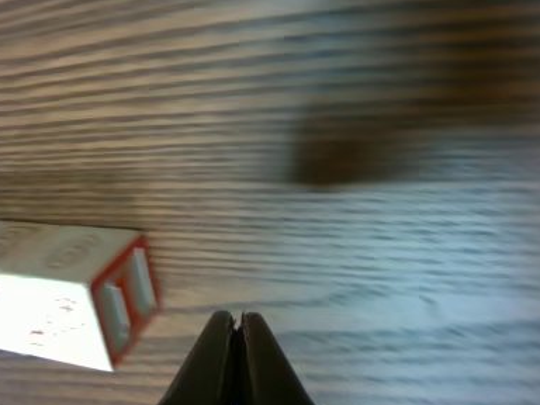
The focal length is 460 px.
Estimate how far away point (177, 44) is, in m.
0.115
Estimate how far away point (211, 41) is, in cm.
11.2
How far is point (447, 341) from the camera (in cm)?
12.1
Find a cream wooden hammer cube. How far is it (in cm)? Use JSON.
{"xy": [40, 290], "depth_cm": 12.3}
